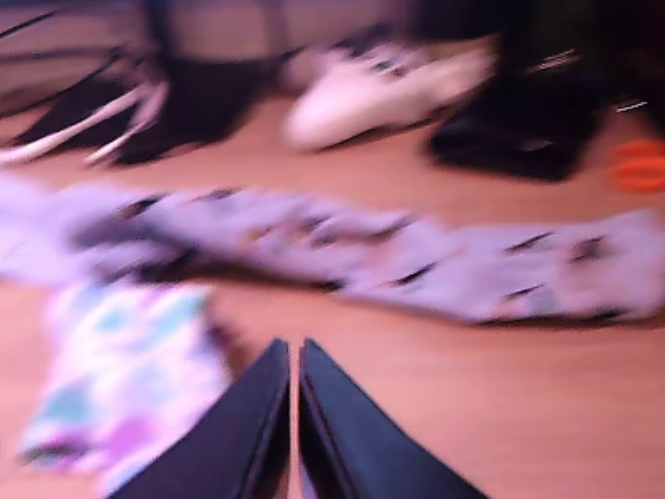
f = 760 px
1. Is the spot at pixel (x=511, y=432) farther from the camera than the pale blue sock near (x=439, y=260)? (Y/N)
N
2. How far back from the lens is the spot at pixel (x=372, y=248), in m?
The spot at pixel (x=372, y=248) sits about 0.390m away.
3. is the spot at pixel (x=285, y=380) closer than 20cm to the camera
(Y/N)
Y
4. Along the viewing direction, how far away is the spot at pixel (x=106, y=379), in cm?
That's 28.4cm.
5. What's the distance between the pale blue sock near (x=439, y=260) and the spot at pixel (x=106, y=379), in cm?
Estimated: 16.8cm.
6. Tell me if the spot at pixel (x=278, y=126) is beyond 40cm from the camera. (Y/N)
Y
